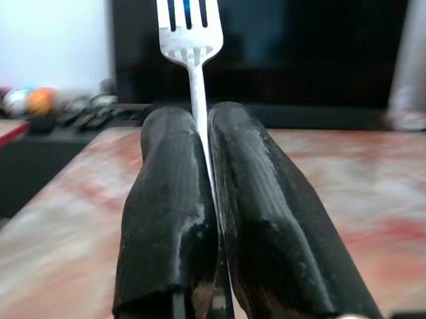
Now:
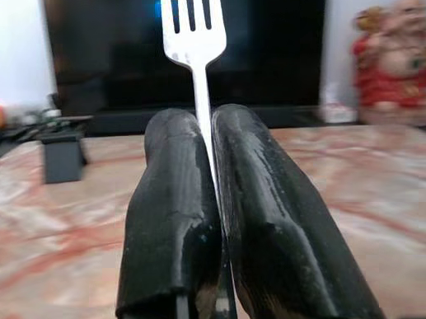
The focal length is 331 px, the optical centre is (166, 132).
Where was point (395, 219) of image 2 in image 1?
out of view
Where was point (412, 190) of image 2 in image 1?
out of view
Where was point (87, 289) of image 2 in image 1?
hidden
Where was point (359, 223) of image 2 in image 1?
out of view
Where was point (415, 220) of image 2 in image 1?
out of view
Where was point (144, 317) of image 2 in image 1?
on the gripper
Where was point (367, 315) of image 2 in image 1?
on the gripper
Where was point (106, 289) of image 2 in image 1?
out of view
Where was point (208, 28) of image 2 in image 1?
moved
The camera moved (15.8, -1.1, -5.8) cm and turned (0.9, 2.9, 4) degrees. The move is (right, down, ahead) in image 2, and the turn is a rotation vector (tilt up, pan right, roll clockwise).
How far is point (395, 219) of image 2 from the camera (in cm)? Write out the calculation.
Match in image 1: out of view, so can't triangulate
Depth: about 38.6 cm
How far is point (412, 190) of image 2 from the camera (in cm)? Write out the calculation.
Match in image 1: out of view, so can't triangulate
Depth: about 44.6 cm
